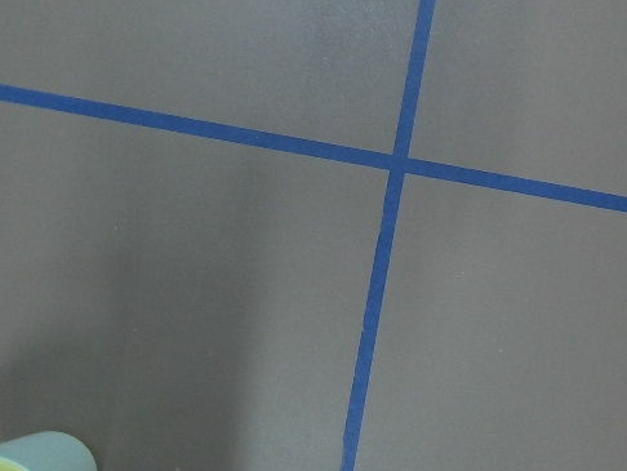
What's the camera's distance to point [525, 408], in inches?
about 14.9 inches
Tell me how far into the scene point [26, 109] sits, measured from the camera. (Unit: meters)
about 0.388 meters
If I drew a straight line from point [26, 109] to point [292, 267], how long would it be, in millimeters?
about 196 millimeters
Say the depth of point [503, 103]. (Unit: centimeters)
about 38.9 centimeters
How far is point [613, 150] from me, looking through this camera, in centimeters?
about 38.8 centimeters
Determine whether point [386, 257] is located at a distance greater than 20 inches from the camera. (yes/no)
no
